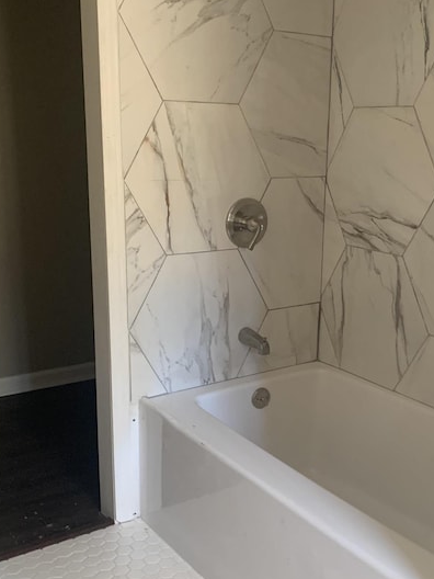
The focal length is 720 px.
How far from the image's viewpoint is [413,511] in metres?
2.06

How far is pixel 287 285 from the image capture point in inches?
93.9

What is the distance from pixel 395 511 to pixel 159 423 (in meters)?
0.75

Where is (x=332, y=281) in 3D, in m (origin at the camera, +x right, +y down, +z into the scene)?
(0.39, -0.03, 2.40)

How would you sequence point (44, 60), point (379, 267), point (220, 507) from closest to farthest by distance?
point (220, 507), point (379, 267), point (44, 60)

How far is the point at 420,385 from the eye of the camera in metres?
2.09

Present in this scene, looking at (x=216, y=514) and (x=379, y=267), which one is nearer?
(x=216, y=514)

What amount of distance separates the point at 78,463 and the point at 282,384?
81 cm

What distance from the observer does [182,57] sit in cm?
204

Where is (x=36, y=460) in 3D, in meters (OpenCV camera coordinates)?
(-0.65, 0.61, 2.61)

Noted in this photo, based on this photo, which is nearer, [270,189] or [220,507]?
[220,507]

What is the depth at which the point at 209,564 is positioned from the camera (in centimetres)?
189

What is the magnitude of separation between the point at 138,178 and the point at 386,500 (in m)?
1.21

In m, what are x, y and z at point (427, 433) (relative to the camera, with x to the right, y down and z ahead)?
(0.61, 0.42, 2.03)

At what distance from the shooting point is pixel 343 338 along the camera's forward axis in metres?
2.38

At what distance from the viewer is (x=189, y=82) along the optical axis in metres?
2.07

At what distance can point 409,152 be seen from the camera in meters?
2.04

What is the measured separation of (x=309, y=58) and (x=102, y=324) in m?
1.04

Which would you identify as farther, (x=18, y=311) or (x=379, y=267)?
(x=18, y=311)

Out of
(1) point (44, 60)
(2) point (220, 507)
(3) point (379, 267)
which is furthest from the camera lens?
(1) point (44, 60)

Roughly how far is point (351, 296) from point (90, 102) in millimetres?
997

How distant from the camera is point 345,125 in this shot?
7.45 ft

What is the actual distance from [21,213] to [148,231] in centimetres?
136
